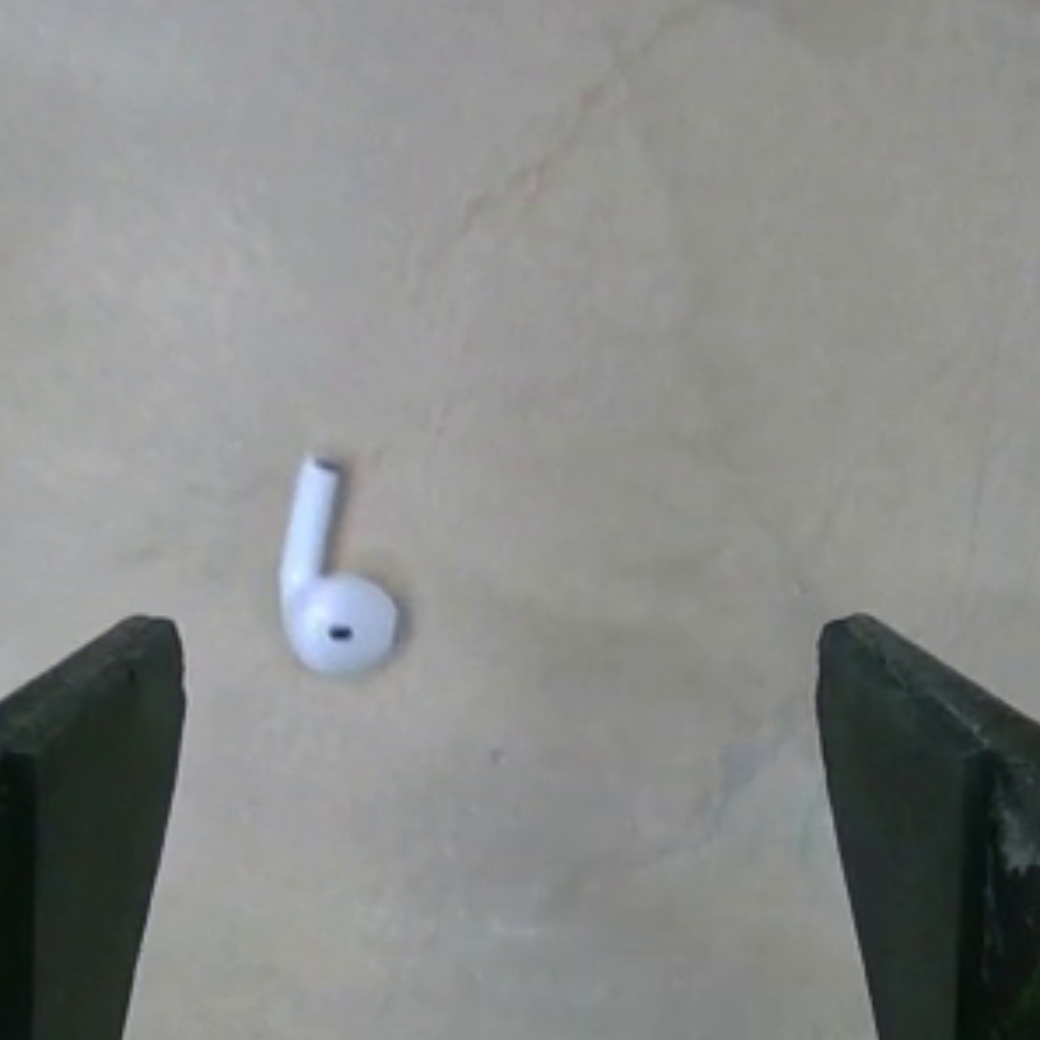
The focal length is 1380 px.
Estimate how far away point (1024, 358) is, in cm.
20.3
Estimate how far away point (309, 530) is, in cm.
21.0
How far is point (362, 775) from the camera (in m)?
0.217
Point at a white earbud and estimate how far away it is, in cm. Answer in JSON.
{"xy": [341, 621], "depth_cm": 20.6}
